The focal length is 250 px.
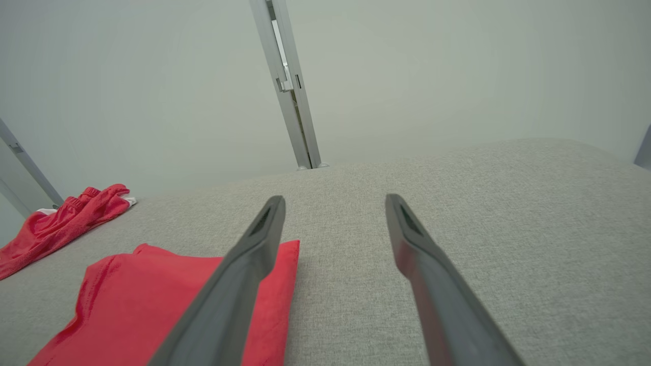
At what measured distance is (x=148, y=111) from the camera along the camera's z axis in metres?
0.743

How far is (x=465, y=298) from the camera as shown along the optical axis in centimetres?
6.3

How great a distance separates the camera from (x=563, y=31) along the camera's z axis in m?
0.554

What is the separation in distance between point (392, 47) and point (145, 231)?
63.7cm

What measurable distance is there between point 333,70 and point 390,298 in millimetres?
584

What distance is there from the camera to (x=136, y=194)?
35.97 inches

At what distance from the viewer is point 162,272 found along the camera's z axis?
0.726ft

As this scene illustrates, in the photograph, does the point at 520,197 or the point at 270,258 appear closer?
the point at 270,258

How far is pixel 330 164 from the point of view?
786 mm

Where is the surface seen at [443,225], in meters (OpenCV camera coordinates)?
(0.126, 0.047, 0.265)

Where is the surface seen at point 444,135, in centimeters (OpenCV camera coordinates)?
(33.7, -13.0, 70.5)

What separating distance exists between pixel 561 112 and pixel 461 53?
32.5 cm

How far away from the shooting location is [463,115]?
673 millimetres

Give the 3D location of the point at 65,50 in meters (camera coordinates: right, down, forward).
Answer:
(-0.734, -0.373, 0.666)

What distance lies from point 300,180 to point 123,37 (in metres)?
0.661

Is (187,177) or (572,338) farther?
(187,177)

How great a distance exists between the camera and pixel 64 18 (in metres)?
0.623

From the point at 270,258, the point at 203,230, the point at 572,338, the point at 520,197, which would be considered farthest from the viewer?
the point at 203,230

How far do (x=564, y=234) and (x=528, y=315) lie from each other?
0.345 ft

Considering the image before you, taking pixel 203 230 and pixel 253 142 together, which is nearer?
pixel 203 230

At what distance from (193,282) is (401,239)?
0.623 feet

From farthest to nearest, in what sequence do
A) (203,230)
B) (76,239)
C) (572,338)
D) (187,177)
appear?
(187,177) > (76,239) > (203,230) > (572,338)

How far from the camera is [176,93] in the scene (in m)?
0.709
